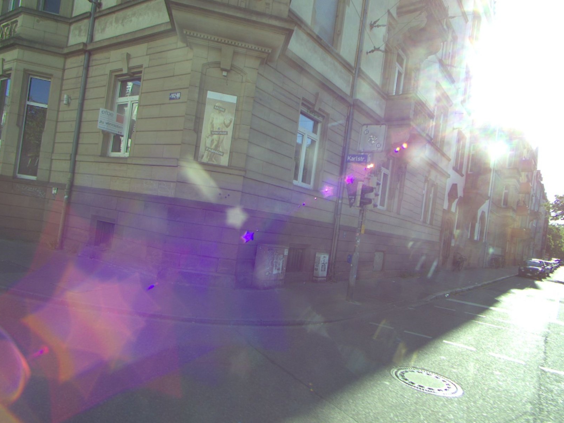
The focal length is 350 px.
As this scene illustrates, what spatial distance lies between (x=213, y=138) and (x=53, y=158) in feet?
19.1

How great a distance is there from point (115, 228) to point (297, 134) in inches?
206

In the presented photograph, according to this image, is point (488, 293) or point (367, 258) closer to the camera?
point (367, 258)

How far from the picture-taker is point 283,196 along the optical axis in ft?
29.1

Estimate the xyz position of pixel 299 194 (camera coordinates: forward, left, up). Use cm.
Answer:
(937, -46, 45)

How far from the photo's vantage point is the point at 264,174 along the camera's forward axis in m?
8.26

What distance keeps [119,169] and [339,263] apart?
22.2 feet

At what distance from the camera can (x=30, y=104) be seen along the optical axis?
12.3m

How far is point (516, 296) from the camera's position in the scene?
523 inches

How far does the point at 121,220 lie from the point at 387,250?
9814mm

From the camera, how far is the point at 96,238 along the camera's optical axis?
8.95 meters

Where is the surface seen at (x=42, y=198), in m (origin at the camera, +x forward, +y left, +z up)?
(9.99, 6.95, 0.36)

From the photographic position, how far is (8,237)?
9.26 m

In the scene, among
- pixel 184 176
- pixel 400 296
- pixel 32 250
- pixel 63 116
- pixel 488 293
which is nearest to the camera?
pixel 184 176

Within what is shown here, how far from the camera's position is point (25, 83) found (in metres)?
10.0

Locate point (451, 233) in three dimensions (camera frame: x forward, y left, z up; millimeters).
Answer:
(21754, -10508, -1354)

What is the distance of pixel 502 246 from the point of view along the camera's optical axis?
125 ft

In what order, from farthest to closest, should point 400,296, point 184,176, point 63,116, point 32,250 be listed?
1. point 63,116
2. point 400,296
3. point 32,250
4. point 184,176

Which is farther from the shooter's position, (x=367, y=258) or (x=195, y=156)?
(x=367, y=258)

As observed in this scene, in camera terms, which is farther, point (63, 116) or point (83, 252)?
point (63, 116)

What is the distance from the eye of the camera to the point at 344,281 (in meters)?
9.85

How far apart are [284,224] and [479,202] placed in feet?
68.1

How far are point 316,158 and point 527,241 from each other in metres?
64.1
